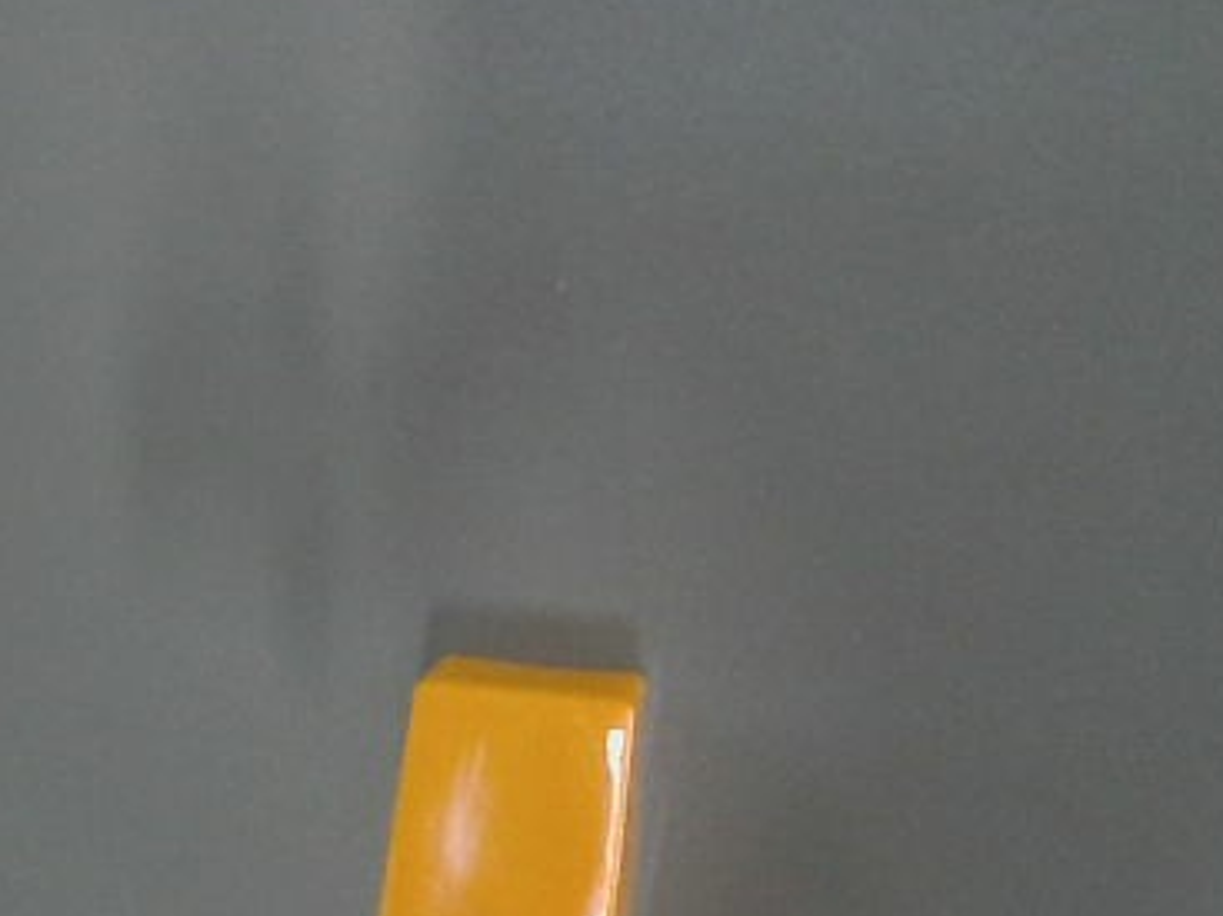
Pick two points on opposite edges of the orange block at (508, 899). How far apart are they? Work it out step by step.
True size ~ 3.1 cm
Edge pixels: (385, 892), (621, 906)
Size in pixels = sqrt((621 - 385)**2 + (906 - 892)**2) = 236 px
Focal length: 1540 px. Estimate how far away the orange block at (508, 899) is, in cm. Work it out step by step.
Depth = focal length * true size / size in pixels = 1540 * 3.1 / 236 = 20.2 cm
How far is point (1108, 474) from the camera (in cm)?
21.9
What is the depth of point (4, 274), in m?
0.250
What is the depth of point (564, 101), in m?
0.234
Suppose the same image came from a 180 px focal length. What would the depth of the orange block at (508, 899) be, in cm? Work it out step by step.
Depth = focal length * true size / size in pixels = 180 * 3.1 / 236 = 2.4 cm
